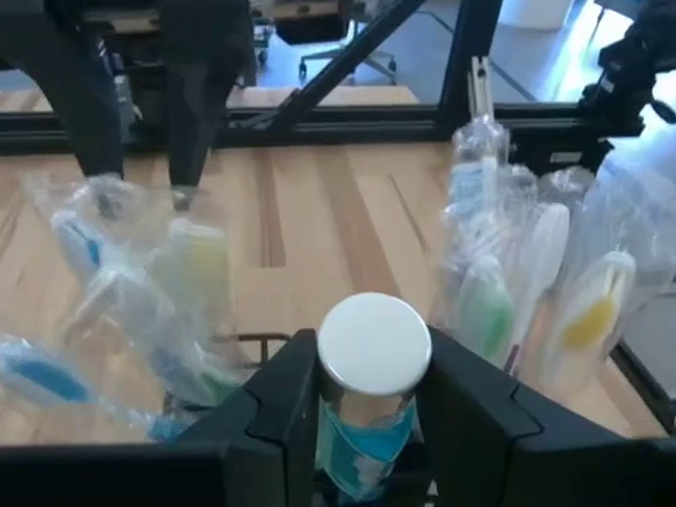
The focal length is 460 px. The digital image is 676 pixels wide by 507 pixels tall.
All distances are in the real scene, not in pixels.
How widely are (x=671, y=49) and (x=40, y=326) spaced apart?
72.0 centimetres

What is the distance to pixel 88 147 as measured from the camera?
17.6cm

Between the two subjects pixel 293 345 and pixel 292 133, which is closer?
pixel 293 345

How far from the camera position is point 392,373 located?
3.44 inches

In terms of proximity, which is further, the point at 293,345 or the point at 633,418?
the point at 633,418

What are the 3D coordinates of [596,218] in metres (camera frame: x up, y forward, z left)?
(0.009, 0.114, -0.064)

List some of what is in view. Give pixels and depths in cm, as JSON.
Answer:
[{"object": "white round cap", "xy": [372, 358], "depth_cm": 8.9}]

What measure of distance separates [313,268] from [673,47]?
1.685 feet

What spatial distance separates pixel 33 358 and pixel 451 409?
3.99 inches

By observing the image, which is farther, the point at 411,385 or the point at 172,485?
the point at 411,385

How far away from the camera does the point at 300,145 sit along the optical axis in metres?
0.560

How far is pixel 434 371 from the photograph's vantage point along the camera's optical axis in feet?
0.281

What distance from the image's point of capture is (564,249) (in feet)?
0.382

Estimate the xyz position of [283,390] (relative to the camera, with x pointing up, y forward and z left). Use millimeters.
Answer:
(-22, 71, 9)

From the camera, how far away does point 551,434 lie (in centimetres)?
5.9

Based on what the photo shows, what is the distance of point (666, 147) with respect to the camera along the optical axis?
2.565 metres

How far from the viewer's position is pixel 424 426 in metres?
0.092

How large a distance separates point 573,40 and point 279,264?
430.1 cm
